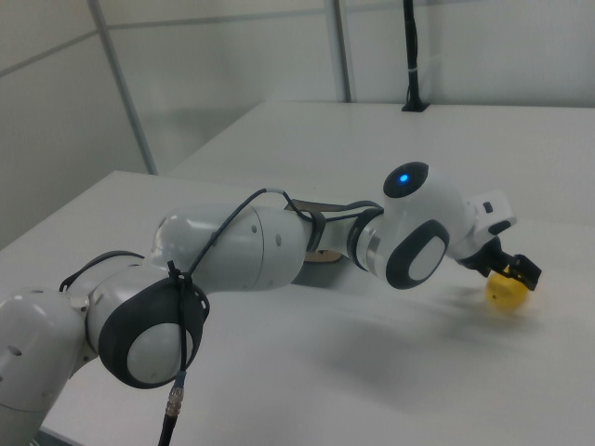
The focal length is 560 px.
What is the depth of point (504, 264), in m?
0.912
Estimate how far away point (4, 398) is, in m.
0.553
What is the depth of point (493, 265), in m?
0.933
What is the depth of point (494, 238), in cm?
89.6
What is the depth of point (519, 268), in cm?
88.9
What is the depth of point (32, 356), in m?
0.560
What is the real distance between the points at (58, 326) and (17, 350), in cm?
4.3
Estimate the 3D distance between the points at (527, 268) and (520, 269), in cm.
1.8
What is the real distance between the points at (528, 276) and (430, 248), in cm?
21.9
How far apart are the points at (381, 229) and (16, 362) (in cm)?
49.0
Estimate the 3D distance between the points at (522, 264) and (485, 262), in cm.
5.6
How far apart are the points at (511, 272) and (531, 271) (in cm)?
3.0
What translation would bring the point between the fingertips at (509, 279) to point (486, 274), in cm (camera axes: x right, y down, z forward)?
-3.1, -0.5, 3.1
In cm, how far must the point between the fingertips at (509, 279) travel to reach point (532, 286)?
5.4
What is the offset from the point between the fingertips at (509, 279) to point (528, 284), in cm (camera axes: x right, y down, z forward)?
1.1, 0.4, -5.3
